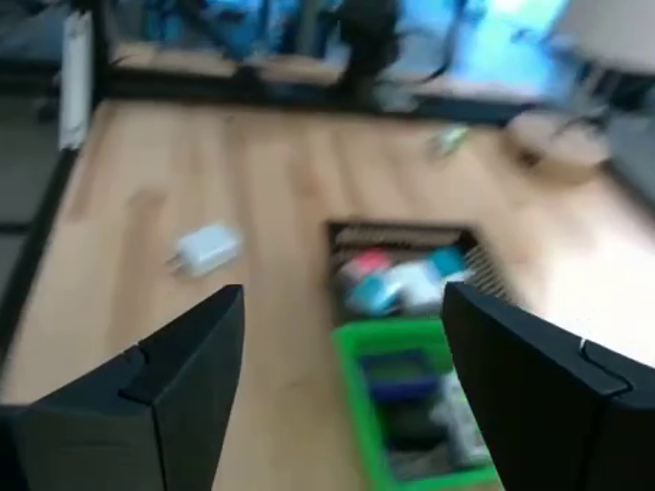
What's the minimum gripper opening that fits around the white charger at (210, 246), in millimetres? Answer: 38 mm.
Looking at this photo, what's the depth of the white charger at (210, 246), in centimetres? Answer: 41.7 cm.
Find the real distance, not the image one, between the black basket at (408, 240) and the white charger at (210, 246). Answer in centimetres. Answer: 18.3 cm.
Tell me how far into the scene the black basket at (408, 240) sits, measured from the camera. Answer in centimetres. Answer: 44.4 cm.
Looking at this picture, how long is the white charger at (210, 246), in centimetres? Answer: 6.1 cm.
